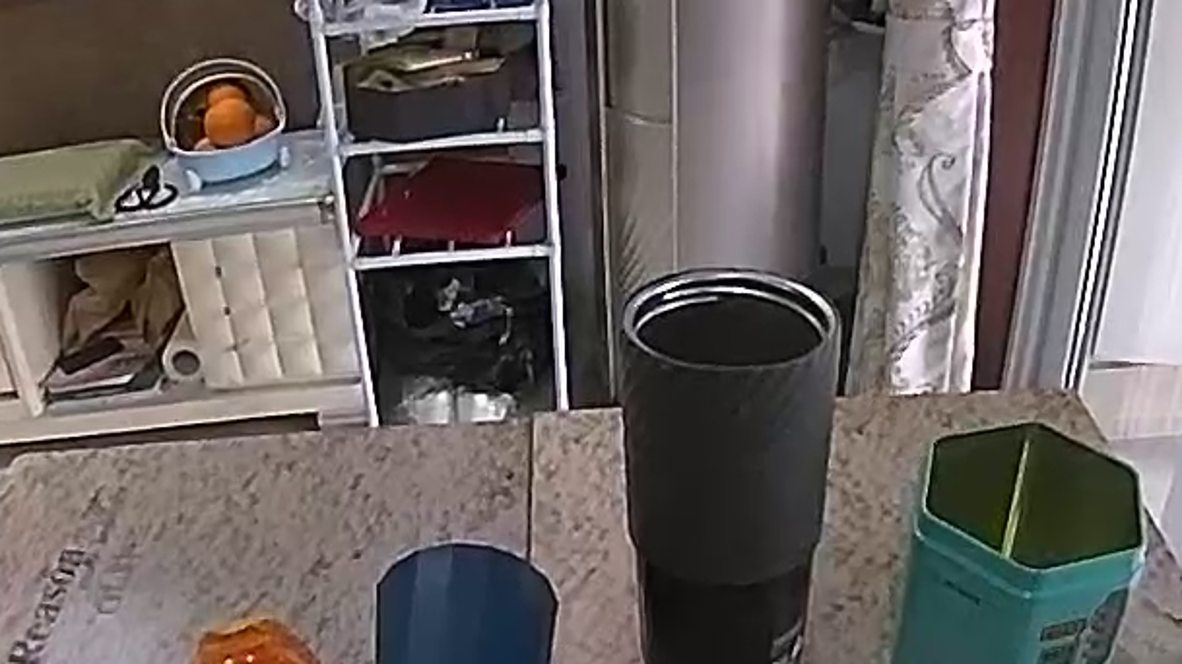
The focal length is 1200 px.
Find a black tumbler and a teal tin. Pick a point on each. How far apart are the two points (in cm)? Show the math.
Black tumbler: at (732, 618), depth ~ 44.3 cm
Teal tin: at (1014, 608), depth ~ 43.6 cm
Gap across the image ~ 10.8 cm
Depth gap = 44.3 - 43.6 = 0.7 cm
Straight-line distance = sqrt(gap across the image**2 + depth gap**2) = sqrt(10.8**2 + 0.7**2) = 10.8 cm
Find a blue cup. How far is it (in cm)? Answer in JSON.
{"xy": [464, 618], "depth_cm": 44.6}
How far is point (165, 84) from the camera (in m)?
1.847
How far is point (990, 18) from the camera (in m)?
1.456
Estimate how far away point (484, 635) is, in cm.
44.4
